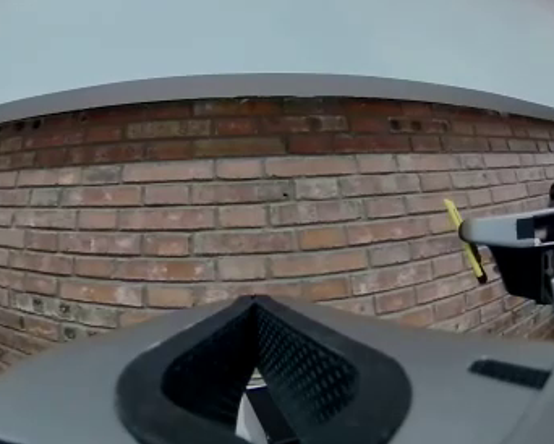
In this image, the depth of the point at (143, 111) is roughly 54cm.
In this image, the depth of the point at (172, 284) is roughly 53cm.
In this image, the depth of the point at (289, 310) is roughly 11cm.
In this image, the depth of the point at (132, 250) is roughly 52cm.
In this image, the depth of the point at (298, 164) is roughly 59cm.
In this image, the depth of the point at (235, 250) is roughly 56cm.
